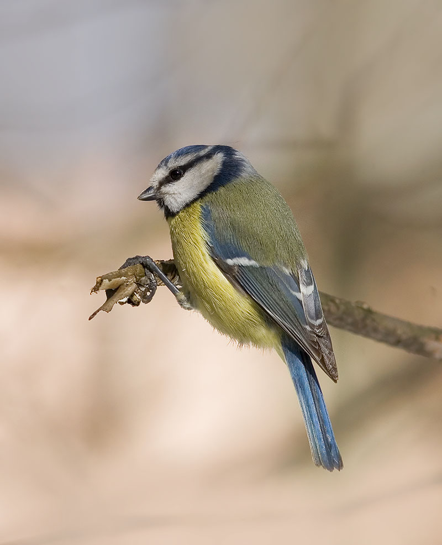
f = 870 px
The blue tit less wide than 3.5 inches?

Yes.

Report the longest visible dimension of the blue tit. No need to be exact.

~4 inches.

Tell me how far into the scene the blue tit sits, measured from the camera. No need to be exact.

~11 inches.

